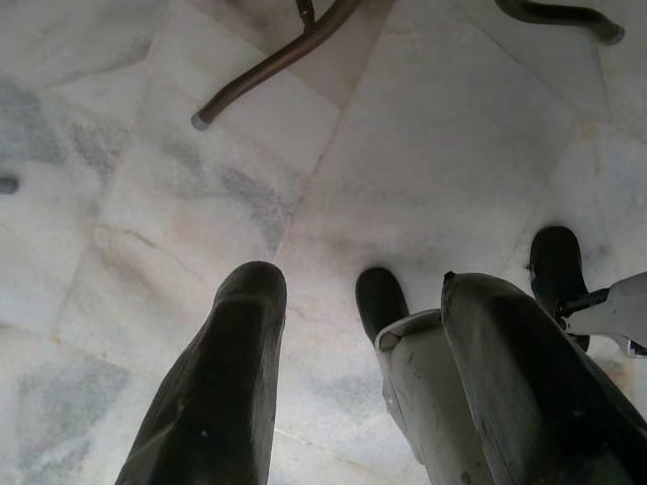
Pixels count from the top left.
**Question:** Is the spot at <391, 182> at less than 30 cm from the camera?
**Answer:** No

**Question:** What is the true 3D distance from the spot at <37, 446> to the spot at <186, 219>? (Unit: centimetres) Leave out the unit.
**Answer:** 44.7

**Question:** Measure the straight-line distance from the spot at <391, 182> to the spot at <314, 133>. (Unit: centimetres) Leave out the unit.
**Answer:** 14.0

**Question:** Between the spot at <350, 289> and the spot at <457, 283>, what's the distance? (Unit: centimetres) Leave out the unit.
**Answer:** 54.8

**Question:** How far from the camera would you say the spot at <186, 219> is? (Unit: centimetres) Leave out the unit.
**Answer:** 64.8

